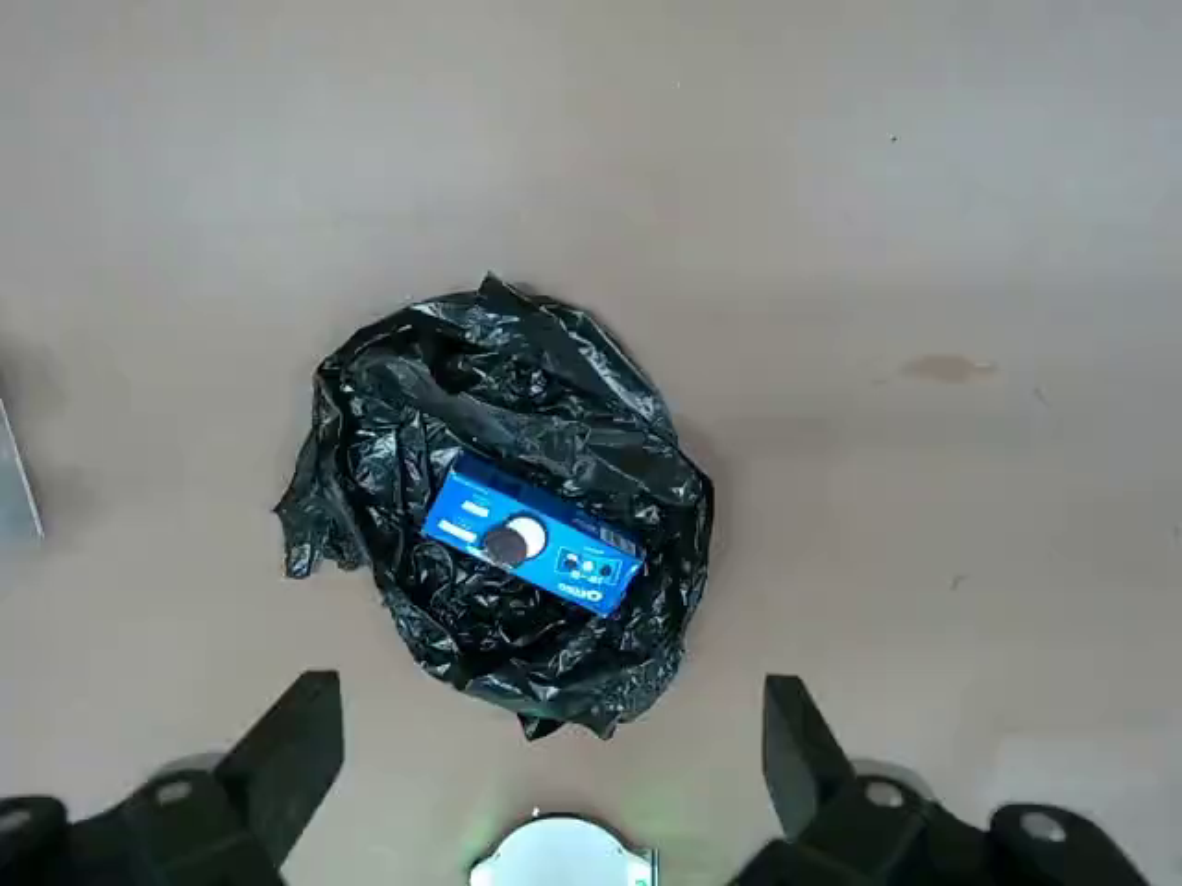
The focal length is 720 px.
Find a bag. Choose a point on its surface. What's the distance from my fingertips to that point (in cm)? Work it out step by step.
Where the fingertips would meet: pixel (556, 685), depth ≈ 15.6 cm
Bag: pixel (518, 370), depth ≈ 52.0 cm
Ahead = object depth − fingertip depth = 52.0 − 15.6 = 36.4 cm
Right of the fingertips ≈ -4.7 cm
Down from the fingertips ≈ -11.1 cm
Distance = √(ahead² + right² + down²) = √(36.4² + (-4.7)² + (-11.1)²) = 38.3 cm
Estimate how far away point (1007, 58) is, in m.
0.539
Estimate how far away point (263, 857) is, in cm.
7.7
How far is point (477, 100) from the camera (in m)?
0.541
